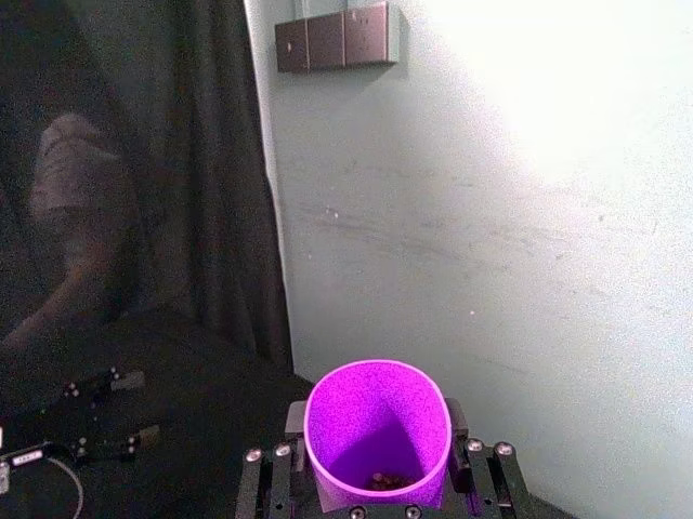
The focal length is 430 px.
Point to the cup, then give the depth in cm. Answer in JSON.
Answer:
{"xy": [377, 417], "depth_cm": 16.5}

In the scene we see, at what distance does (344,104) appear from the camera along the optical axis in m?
0.826

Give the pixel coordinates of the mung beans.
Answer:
(386, 478)

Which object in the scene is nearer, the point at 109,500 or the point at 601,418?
the point at 109,500

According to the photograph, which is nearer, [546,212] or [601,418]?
[546,212]

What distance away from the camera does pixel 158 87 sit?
0.835m

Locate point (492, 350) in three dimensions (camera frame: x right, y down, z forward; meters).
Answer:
(0.268, 0.167, 0.778)

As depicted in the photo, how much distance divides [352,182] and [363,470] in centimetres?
73.9

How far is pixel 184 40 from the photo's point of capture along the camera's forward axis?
0.841m

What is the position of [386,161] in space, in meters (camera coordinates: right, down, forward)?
(0.076, -0.185, 0.803)

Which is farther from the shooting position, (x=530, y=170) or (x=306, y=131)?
(x=306, y=131)

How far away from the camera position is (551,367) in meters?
0.717

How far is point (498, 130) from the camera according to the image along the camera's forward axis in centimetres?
65.8

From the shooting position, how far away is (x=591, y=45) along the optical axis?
0.552 metres

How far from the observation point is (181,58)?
84.7 centimetres

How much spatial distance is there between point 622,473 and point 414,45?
0.787m

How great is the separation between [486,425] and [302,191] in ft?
2.050

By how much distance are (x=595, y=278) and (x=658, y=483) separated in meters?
0.349

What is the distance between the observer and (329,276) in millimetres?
987
